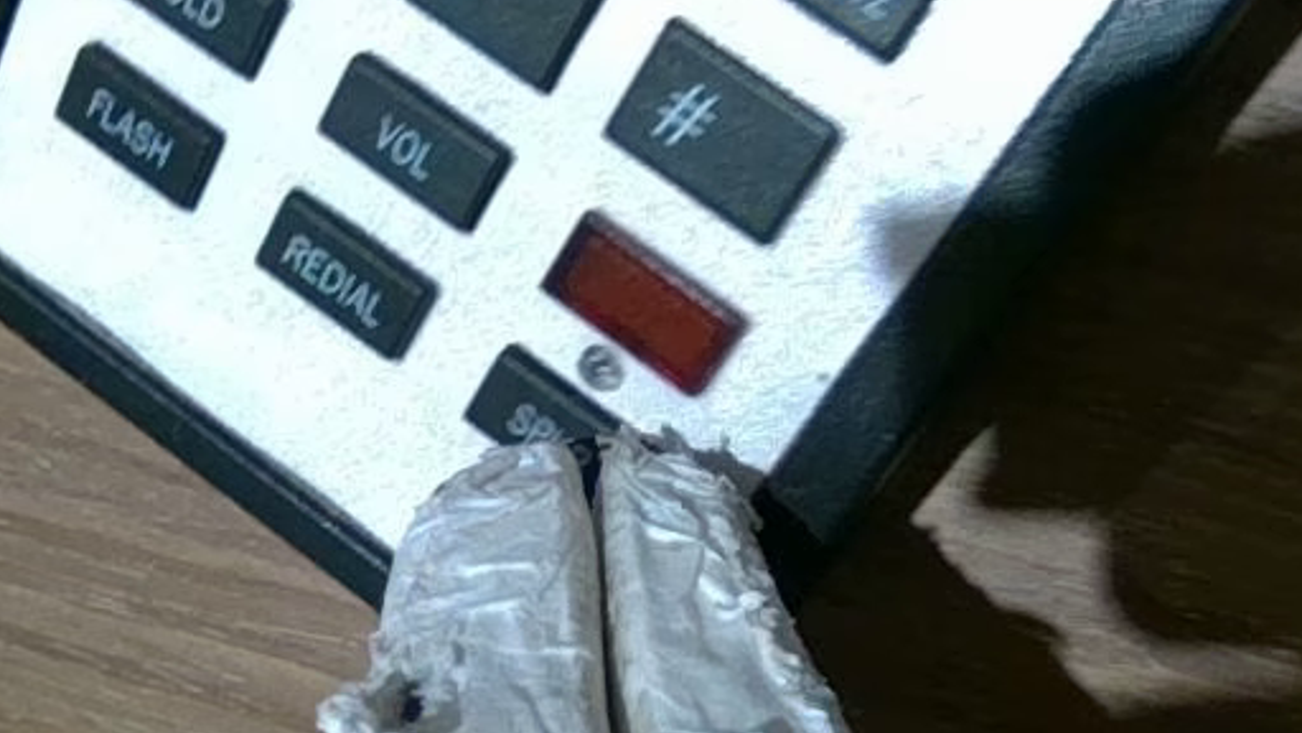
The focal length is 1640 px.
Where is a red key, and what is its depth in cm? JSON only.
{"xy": [642, 304], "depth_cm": 11.7}
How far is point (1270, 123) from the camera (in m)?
0.13
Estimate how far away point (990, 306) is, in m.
0.11
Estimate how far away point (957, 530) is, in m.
0.15
